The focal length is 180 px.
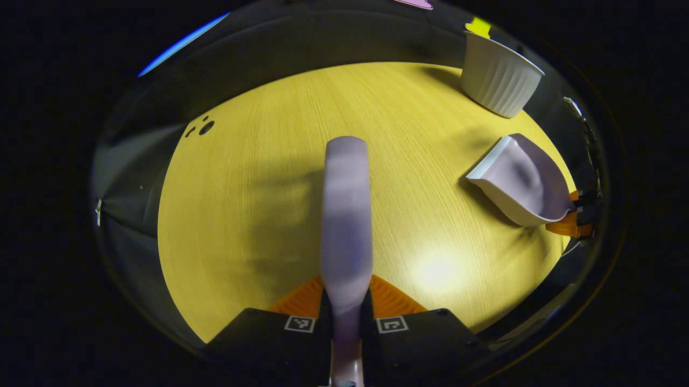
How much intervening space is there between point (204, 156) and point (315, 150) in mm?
216

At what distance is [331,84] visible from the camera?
243 mm

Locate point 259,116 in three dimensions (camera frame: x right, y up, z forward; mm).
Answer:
(-142, 153, 235)

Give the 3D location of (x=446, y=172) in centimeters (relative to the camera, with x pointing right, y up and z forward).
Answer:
(11.6, 3.2, 16.8)

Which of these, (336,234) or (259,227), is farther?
(259,227)

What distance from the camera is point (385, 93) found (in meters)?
0.223

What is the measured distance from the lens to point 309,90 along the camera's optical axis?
0.244 metres

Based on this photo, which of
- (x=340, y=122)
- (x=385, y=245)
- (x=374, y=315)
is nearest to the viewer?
(x=374, y=315)

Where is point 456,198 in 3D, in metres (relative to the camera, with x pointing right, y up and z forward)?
(0.122, -0.001, 0.157)

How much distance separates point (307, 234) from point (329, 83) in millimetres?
287

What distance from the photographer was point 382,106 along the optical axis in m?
0.212

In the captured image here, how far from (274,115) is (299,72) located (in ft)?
0.554

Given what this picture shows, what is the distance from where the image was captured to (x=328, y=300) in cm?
9.4

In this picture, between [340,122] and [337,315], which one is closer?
[337,315]

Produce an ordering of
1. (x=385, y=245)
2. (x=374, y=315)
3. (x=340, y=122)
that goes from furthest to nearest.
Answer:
(x=340, y=122), (x=385, y=245), (x=374, y=315)

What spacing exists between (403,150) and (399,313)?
0.180m

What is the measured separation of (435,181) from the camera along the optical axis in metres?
0.166

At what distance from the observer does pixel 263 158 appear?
20.0cm

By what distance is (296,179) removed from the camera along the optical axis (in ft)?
0.602

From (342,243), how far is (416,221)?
0.090 metres

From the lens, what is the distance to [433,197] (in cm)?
16.1

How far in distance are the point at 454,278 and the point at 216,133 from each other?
43.6cm

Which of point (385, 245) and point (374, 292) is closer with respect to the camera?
point (374, 292)
